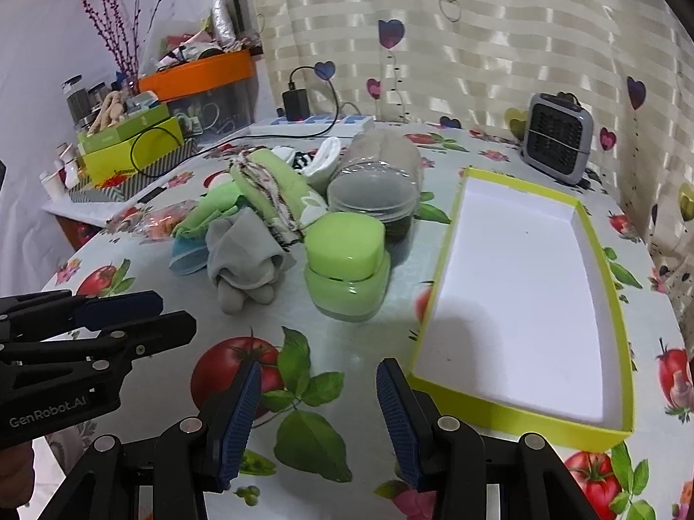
Of the two, the rounded lid at pixel (343, 245) and the small grey heater, the one nearest the camera is the rounded lid.
Between the rounded lid at pixel (343, 245) and the small grey heater at pixel (540, 150), the distance is 433 mm.
The breadth of the rounded lid at pixel (343, 245) is about 47 mm.
